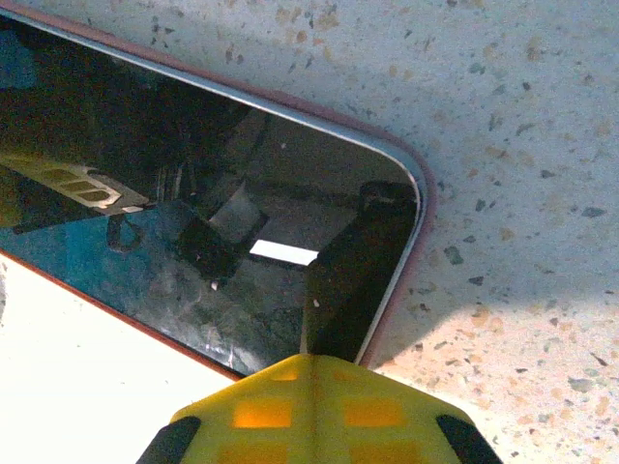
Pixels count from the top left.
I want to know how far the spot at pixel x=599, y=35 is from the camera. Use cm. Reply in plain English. Approximately 6.9 cm.
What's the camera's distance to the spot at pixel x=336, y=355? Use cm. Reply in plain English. It's 9.3 cm away.
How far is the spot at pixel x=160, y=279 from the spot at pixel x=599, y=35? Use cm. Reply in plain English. Somewhere around 11.4 cm.
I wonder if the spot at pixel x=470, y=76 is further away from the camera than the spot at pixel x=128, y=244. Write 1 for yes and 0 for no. 0
